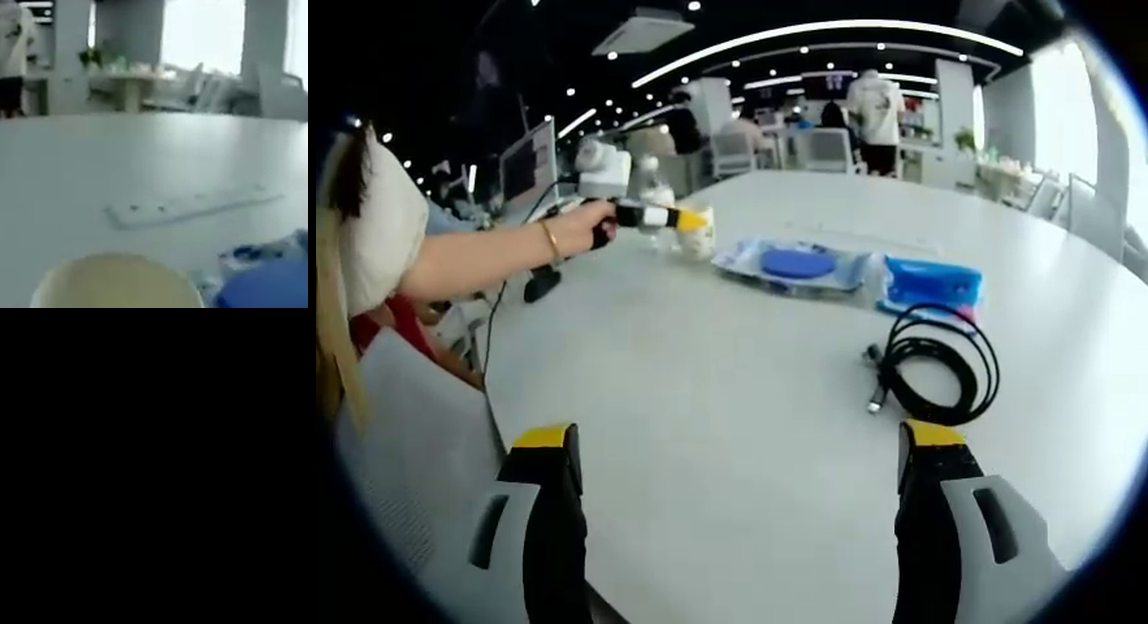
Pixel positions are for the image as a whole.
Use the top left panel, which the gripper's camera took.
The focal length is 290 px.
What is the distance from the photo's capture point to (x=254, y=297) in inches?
7.87

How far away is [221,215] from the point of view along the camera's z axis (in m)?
0.35

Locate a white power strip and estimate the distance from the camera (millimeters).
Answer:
(190, 204), 367 millimeters

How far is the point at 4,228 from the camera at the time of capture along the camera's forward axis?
0.26 m

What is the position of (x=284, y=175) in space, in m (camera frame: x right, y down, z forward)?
(0.259, 0.035, 0.528)

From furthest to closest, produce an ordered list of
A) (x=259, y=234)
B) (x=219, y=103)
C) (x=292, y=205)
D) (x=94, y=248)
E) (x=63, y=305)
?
(x=219, y=103)
(x=292, y=205)
(x=259, y=234)
(x=94, y=248)
(x=63, y=305)

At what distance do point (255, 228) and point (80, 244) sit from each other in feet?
0.68

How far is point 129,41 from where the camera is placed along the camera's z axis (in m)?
5.24

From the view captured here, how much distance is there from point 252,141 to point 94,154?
1.483 ft

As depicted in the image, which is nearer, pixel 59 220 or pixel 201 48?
pixel 59 220

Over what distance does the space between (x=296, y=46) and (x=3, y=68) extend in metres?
2.62

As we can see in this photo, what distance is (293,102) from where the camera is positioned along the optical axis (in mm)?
1470

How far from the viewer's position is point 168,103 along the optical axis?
2588 millimetres

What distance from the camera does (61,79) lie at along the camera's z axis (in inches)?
107.72

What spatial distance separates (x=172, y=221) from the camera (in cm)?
32.2

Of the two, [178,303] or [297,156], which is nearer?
[178,303]

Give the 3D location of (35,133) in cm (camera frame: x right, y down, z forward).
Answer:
(-26.4, -5.2, 61.4)

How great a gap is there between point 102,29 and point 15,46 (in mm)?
4277
